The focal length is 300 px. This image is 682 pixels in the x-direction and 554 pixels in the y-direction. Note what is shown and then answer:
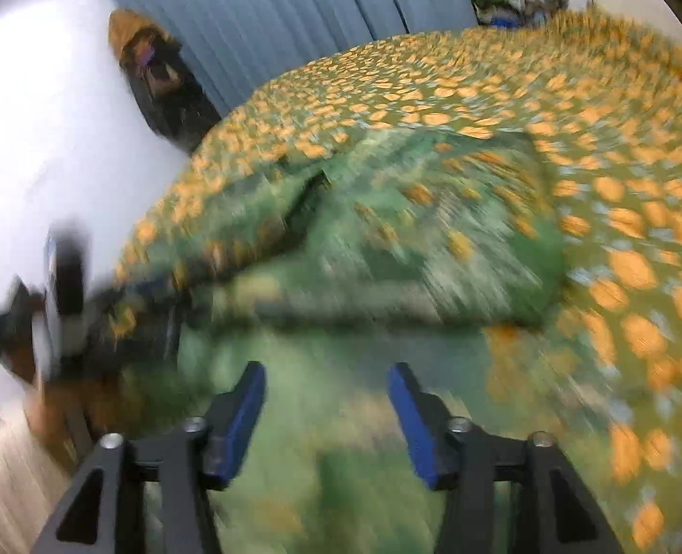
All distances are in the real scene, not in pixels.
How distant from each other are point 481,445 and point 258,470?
0.152 meters

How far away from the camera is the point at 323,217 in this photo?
0.276 meters

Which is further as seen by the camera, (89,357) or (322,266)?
(322,266)

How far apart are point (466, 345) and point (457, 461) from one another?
0.118 m

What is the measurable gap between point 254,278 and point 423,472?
0.746 ft

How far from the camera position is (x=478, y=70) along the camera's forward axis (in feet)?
1.864

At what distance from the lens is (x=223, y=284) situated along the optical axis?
0.277 meters

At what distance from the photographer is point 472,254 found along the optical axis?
190 millimetres

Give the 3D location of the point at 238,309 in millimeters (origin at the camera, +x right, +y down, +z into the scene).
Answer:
(-92, 29, 251)

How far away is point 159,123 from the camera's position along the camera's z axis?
5.836 feet

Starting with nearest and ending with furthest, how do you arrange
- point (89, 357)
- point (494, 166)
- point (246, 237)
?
1. point (89, 357)
2. point (494, 166)
3. point (246, 237)

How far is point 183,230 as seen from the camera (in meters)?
0.421

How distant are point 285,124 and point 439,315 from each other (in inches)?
27.21

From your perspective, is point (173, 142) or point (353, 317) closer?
point (353, 317)

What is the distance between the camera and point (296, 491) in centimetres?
13.8

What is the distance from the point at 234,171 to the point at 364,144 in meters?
0.331

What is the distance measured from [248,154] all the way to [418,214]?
22.00 inches

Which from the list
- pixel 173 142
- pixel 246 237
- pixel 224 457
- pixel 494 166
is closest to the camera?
pixel 224 457

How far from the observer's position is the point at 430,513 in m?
0.108

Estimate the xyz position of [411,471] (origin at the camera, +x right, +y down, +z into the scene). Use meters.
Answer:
(0.039, 0.102, 0.128)

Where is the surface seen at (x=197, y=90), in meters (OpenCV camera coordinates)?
(-1.133, -1.533, 1.809)

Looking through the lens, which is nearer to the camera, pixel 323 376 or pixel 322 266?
pixel 323 376

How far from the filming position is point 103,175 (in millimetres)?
1440
